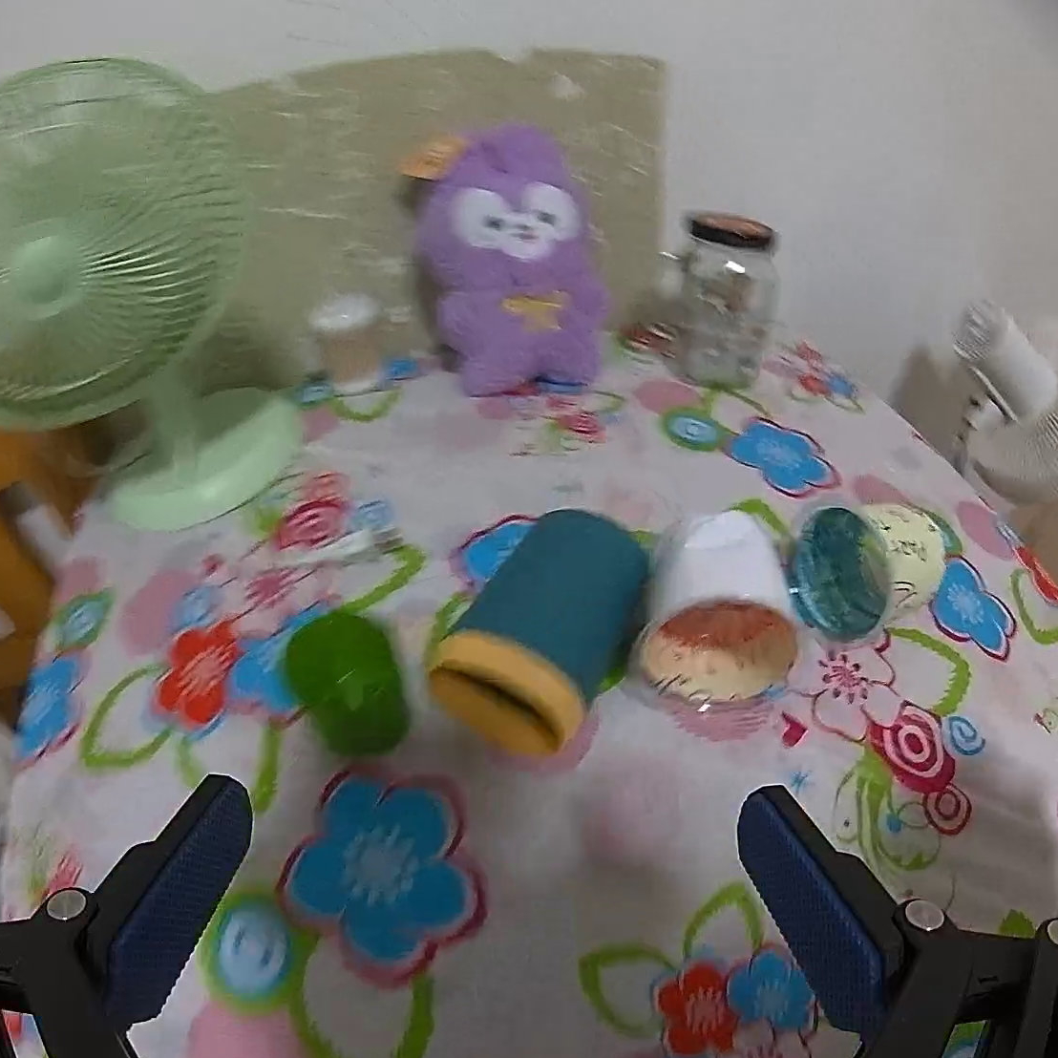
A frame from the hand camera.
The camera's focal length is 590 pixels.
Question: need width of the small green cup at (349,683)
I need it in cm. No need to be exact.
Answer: 5 cm

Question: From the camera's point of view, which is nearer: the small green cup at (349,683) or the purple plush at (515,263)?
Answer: the small green cup

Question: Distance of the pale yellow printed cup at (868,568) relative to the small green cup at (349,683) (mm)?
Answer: 254 mm

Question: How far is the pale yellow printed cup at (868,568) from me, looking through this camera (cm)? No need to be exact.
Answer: 25 cm

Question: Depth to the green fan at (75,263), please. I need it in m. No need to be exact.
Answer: 0.19 m

